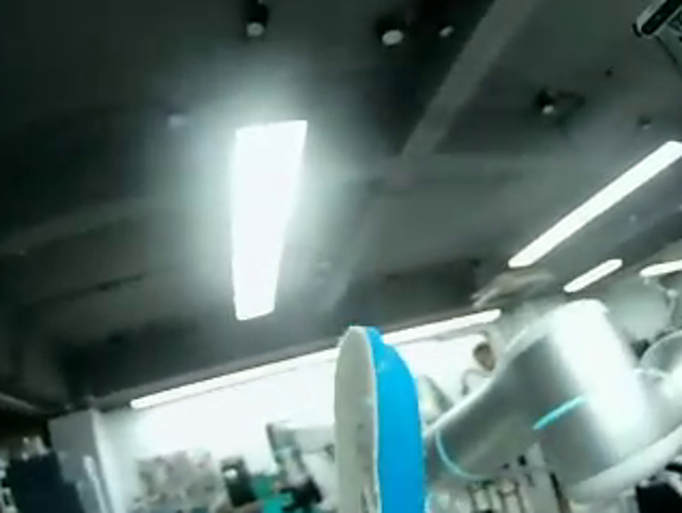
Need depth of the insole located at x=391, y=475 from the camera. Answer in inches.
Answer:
3.7 in
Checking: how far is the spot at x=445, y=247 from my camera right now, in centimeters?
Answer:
428.4 cm
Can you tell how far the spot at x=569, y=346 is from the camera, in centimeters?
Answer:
35.2 cm
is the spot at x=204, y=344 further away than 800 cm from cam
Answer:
no
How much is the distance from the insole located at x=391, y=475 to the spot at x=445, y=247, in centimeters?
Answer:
430.4 cm
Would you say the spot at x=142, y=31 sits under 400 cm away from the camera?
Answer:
yes
